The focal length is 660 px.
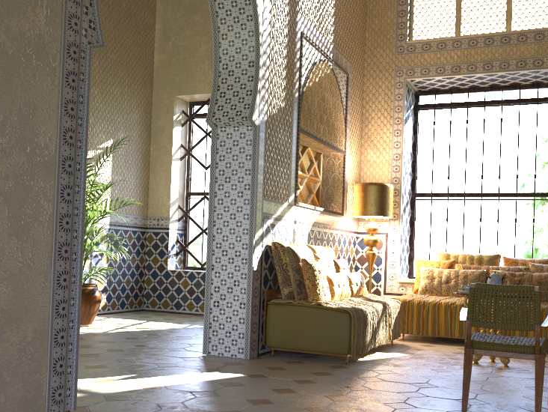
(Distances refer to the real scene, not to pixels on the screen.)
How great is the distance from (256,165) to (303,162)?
2.50 meters

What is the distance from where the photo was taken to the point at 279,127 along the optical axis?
9.63 meters

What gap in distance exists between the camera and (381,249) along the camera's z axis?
13.2 m

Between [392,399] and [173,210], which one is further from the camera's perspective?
[173,210]

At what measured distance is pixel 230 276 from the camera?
8853 millimetres

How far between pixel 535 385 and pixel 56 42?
514cm

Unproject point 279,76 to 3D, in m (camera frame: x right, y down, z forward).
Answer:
(0.09, -1.85, 9.61)

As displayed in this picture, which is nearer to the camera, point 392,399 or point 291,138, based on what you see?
point 392,399

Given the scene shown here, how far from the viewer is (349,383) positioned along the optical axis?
7.27 m

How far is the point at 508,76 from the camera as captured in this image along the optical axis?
42.1ft

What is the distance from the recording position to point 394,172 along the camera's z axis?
13.2 metres

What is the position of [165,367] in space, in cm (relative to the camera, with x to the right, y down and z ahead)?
(-130, 194, 785)

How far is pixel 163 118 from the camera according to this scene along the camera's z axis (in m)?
15.5

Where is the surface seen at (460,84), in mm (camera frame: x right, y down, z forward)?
(3746, -2425, 13475)

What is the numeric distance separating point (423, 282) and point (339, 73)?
4083 millimetres

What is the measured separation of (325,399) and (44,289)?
288 cm

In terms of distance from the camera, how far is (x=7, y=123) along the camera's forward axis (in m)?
4.91

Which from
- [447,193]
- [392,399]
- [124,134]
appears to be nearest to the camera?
[392,399]

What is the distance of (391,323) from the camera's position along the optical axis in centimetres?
1033

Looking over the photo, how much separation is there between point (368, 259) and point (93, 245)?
517 cm

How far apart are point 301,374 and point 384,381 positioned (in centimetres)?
98

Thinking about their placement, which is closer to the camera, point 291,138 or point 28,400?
point 28,400

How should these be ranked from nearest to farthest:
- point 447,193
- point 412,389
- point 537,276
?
1. point 412,389
2. point 537,276
3. point 447,193
